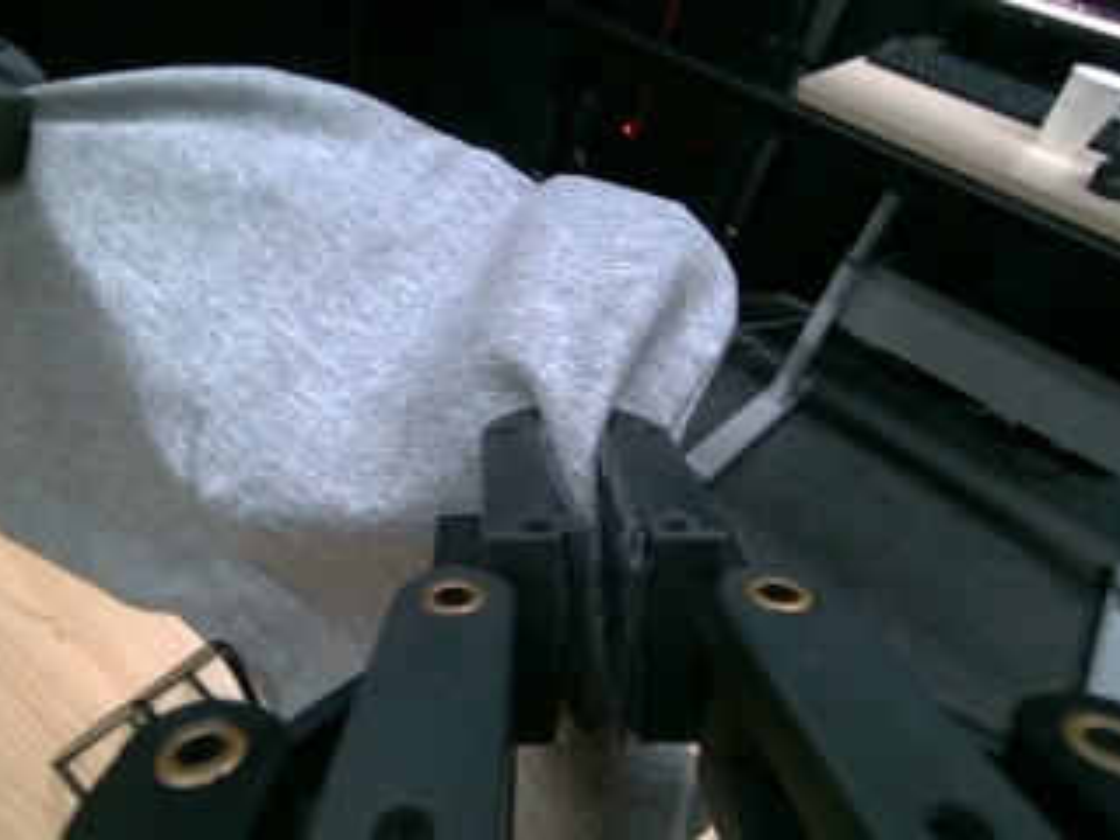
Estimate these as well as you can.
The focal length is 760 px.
The displacement taking the mouse @ (1118, 173) to the paper cup @ (1083, 106), expressed in the camera's left/right, up/down and forward/back, is 9 millimetres to the left, 97 millimetres up and 42 millimetres forward.
To bring the keyboard @ (971, 82) to the horizontal middle of the image, push it to the left.
